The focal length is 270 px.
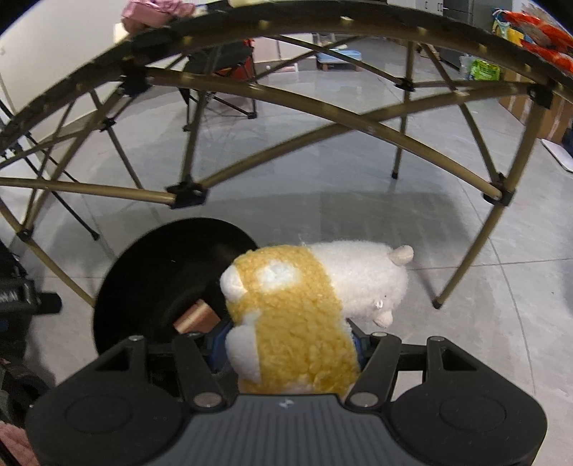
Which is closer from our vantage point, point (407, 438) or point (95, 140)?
point (407, 438)

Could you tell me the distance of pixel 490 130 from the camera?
0.94m

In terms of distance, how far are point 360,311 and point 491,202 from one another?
270mm

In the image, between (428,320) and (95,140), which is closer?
(428,320)

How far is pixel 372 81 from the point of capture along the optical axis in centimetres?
127.5

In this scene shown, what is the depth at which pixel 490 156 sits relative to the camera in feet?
0.87

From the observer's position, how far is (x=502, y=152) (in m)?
0.82

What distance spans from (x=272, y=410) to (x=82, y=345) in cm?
70.7

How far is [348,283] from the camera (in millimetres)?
127

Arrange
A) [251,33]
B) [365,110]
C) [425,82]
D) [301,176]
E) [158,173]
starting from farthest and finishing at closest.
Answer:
[365,110] → [158,173] → [301,176] → [425,82] → [251,33]

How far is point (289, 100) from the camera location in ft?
0.61

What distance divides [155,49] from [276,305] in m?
0.21

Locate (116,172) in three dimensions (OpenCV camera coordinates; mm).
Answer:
(-744, -376, 940)

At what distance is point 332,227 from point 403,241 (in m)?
0.18

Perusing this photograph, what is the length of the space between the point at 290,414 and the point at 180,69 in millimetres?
2062

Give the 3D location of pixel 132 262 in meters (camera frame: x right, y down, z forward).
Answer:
(-0.203, 0.005, 0.306)

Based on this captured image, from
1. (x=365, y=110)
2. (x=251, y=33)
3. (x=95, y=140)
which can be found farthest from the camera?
(x=95, y=140)

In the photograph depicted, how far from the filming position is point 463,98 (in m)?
0.17

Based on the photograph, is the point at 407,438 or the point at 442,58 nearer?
the point at 407,438

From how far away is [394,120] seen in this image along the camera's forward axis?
0.95 m

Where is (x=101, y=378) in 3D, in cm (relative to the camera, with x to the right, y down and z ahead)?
(-5.2, 3.3, 5.5)

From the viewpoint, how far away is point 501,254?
0.54 meters

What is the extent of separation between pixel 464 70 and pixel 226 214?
2.35m
